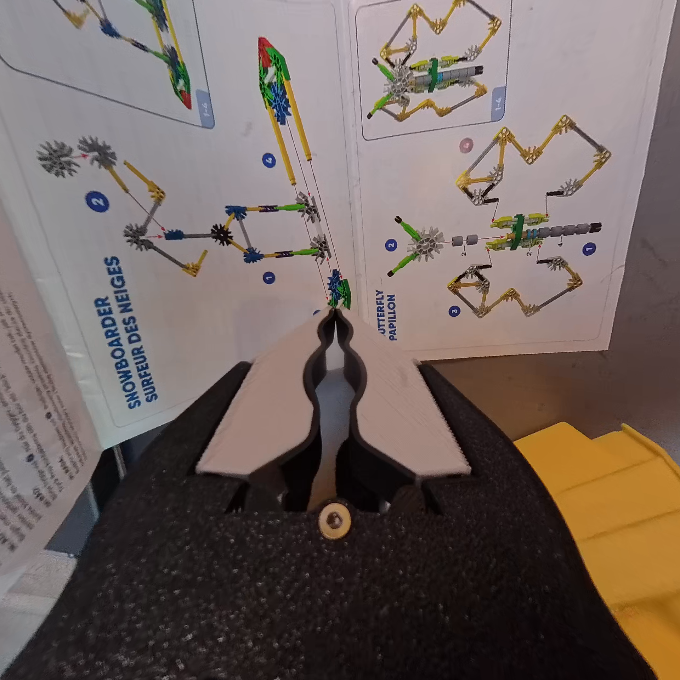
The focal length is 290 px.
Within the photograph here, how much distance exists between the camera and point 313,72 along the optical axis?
0.141 metres

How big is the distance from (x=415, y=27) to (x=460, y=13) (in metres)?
0.021

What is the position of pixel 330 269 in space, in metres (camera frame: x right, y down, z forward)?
(-0.006, -0.042, 0.169)

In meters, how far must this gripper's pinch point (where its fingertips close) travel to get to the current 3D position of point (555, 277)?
0.125

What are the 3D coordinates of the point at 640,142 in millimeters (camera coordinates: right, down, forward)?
(148, -97, 140)

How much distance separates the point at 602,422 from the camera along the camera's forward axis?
0.186 meters

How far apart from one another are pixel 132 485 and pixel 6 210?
8.6 cm

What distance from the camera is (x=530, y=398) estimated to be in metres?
0.187

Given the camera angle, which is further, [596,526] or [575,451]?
[575,451]

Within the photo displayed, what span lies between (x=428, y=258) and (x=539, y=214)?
0.201 feet

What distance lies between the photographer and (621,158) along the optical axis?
14.3 centimetres

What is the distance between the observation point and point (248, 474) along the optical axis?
6.4 cm

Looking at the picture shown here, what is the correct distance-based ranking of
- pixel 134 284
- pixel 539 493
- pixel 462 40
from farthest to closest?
1. pixel 462 40
2. pixel 134 284
3. pixel 539 493

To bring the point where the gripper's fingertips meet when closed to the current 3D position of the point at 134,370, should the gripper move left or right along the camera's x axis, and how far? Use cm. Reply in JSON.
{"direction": "left", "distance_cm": 8.8}

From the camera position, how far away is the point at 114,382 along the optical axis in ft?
0.383

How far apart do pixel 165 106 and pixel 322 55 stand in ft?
0.267

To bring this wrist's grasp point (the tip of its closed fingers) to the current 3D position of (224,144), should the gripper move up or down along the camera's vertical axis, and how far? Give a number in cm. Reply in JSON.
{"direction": "up", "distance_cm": 7.6}

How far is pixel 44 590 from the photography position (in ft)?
3.503

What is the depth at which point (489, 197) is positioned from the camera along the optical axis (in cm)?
15.5

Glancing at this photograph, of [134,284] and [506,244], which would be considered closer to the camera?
[134,284]

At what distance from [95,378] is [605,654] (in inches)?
5.99

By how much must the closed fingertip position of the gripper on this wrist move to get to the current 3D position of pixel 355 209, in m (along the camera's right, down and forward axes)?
(0.009, -0.059, 0.009)

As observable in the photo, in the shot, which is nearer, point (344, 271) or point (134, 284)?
point (134, 284)

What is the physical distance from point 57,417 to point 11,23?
11.3 centimetres

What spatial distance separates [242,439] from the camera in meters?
0.071

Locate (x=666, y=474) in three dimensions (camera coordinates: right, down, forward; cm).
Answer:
(14.4, 5.9, 12.5)

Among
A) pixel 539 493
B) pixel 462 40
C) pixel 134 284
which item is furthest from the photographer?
pixel 462 40
